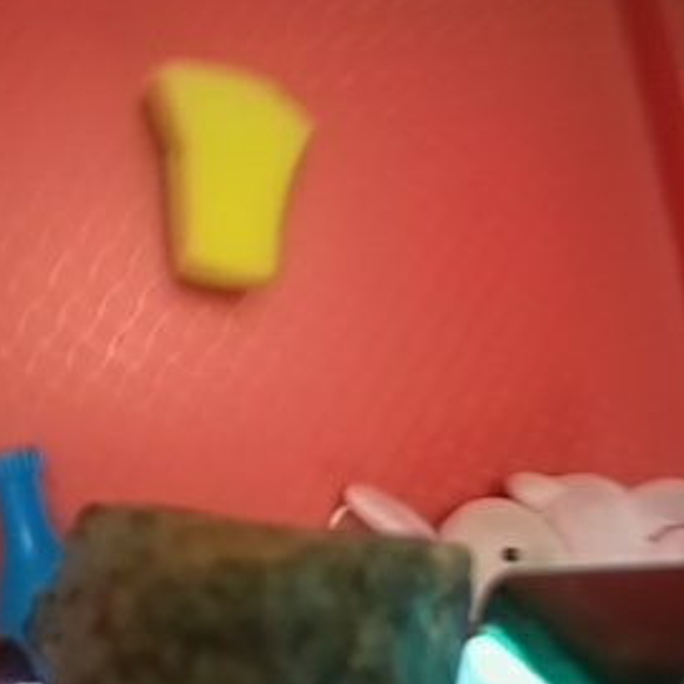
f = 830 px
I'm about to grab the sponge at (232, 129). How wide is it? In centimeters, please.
3.7 centimeters, roughly.
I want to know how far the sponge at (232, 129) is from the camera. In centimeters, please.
Somewhere near 23.3 centimeters.
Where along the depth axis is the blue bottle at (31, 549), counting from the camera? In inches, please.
Close to 8.6 inches.
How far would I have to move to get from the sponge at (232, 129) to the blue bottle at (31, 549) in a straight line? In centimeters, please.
Somewhere around 12.8 centimeters.
